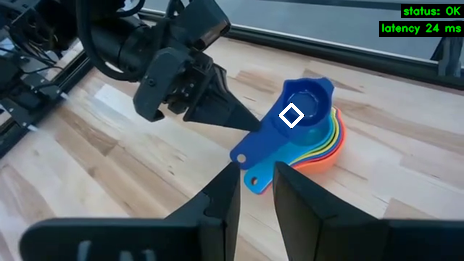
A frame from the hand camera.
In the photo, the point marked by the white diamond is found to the right of the gripper.
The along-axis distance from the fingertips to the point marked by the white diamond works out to 5.4 in.
